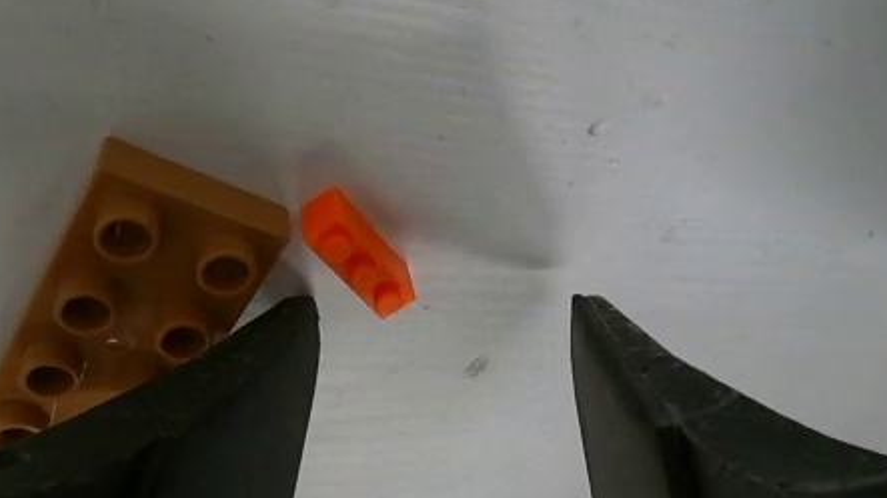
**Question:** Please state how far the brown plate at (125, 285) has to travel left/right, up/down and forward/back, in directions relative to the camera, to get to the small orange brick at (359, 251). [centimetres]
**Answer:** 3.7 centimeters right, 0.5 centimeters up, 0.8 centimeters forward

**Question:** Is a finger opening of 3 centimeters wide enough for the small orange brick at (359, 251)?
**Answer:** yes

